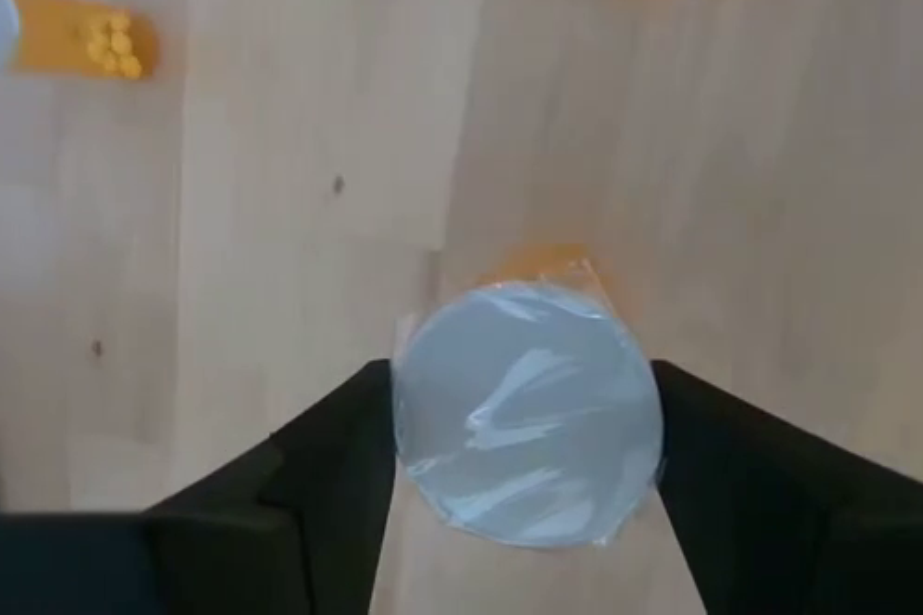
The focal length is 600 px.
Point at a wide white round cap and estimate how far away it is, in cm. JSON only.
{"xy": [528, 413], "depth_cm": 9.4}
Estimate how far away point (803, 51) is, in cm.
16.6
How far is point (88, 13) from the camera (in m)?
0.170
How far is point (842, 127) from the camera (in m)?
0.169
